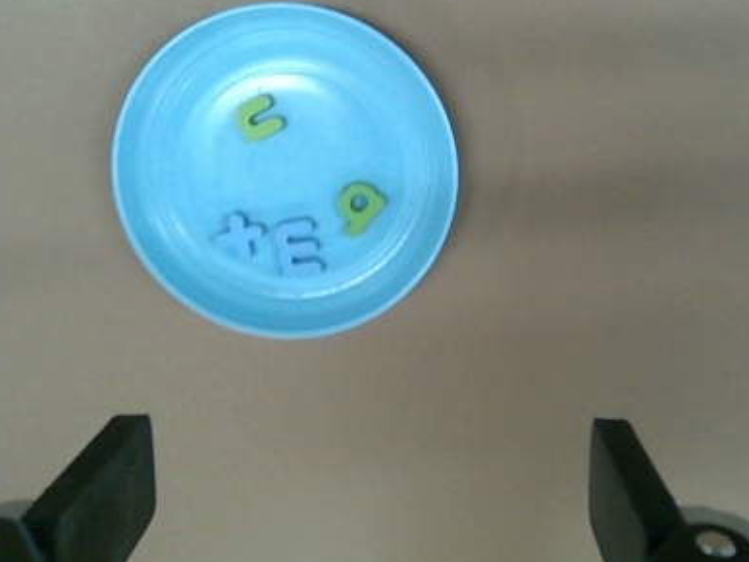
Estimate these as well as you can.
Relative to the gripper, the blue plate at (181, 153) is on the left.
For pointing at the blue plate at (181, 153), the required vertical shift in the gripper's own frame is up.
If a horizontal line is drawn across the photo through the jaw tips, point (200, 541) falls below it.
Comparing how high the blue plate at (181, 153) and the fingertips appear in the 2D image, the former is higher.
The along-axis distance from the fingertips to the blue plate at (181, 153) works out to 28.9 centimeters.
